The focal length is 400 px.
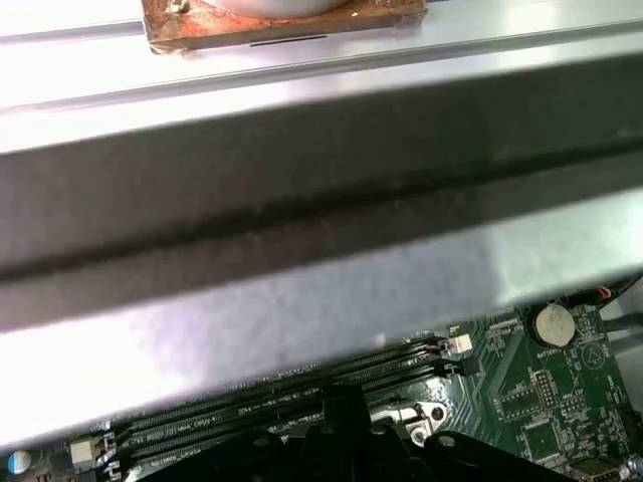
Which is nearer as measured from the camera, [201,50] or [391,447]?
[391,447]

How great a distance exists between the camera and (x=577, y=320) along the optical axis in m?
0.193

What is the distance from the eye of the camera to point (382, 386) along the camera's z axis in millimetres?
172

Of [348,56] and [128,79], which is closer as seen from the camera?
[128,79]

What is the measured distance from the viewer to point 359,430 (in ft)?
0.357

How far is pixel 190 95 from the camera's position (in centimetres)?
21.1

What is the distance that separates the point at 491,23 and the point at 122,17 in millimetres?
216

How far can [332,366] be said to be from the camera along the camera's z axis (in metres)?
0.171

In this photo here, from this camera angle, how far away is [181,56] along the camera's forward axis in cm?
21.2

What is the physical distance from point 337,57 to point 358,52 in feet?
0.043

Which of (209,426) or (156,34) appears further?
(156,34)

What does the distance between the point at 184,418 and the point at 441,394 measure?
0.361ft

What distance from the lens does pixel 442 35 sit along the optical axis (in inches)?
9.38

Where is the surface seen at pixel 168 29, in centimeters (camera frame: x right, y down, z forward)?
(-7.8, -11.2, 20.5)

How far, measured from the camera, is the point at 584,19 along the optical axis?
0.254 meters

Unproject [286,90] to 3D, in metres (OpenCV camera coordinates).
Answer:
(-0.018, -0.085, 0.219)

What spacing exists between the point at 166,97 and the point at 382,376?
0.577 feet
